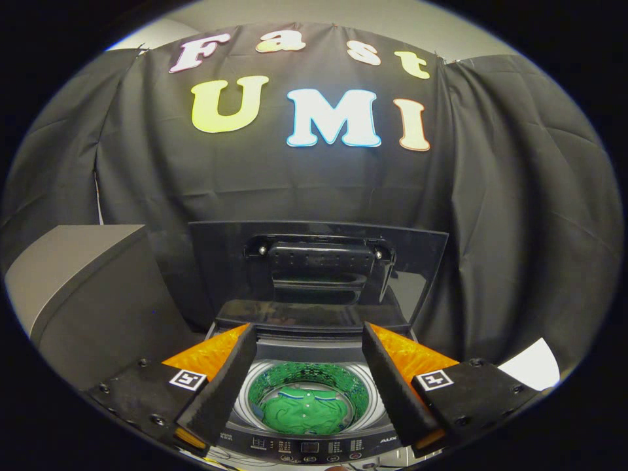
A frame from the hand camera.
Let me check the distance from the lid located at (315, 275) to the spot at (470, 154).
Approximately 35.3 inches.

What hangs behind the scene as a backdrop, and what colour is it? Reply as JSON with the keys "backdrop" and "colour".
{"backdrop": "curtain", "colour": "black"}

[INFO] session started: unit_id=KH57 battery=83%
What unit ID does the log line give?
KH57

Tell me the distance between the camera and the spot at (297, 168).
Approximately 29.7 inches.

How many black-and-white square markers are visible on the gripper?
There are two square markers on the gripper.

What's the z-distance of the spot at (318, 144) from the camera?
Approximately 28.6 inches.

Find the distance between the lid located at (315, 275) and the camera.
Approximately 11.4 inches.

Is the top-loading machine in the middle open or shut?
The machine is open.

